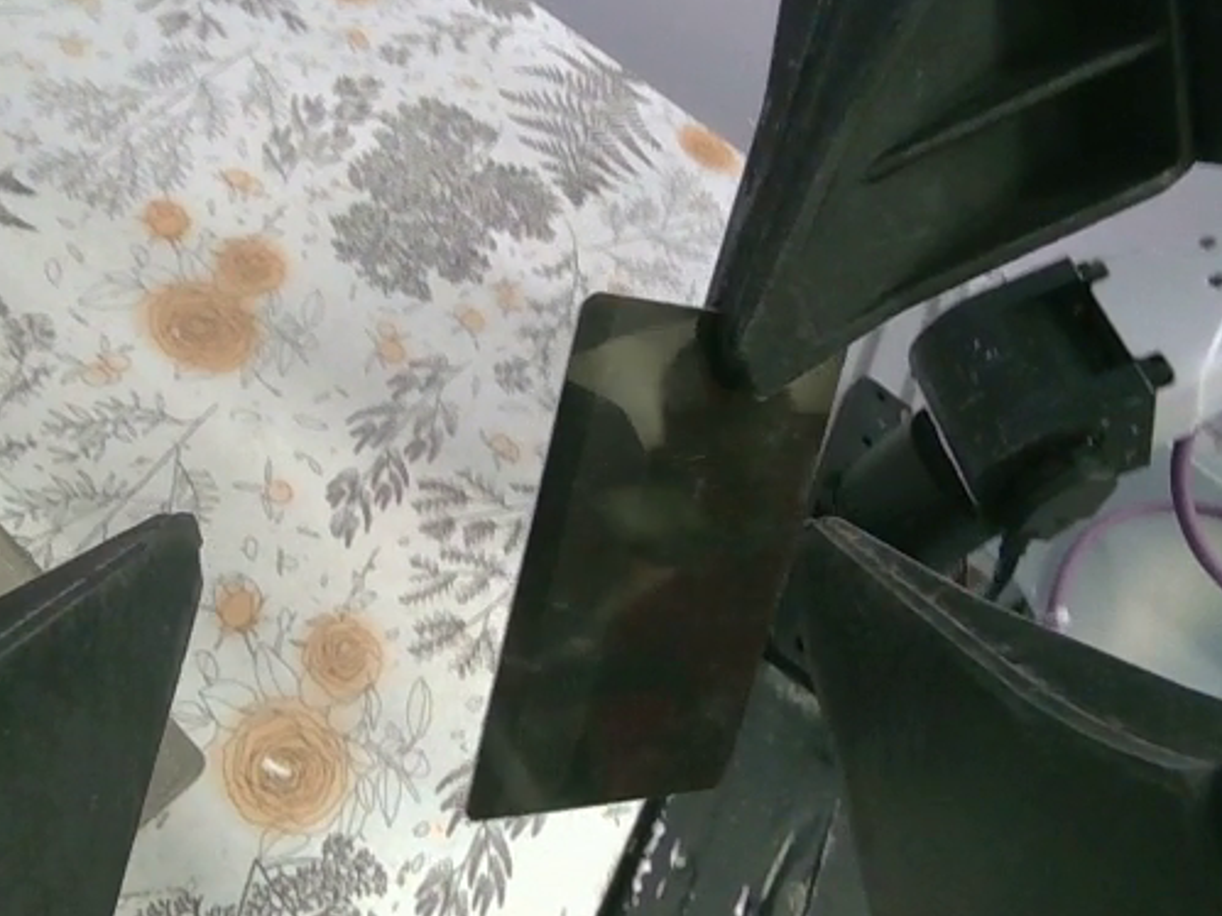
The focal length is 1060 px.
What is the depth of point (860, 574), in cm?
12.0
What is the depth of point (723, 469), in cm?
16.5
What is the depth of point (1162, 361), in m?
0.367
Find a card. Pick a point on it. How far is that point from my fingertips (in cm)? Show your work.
Where the fingertips would meet: pixel (499, 531), depth: about 14.9 cm
Card: pixel (659, 562), depth: about 16.6 cm
Ahead = object depth - fingertip depth = 16.6 - 14.9 = 1.7 cm
Right of the fingertips: about 2.5 cm
Down from the fingertips: about 0.7 cm
Straight-line distance = sqrt(ahead^2 + right^2 + down^2) = sqrt(1.7^2 + 2.5^2 + 0.7^2) = 3.1 cm
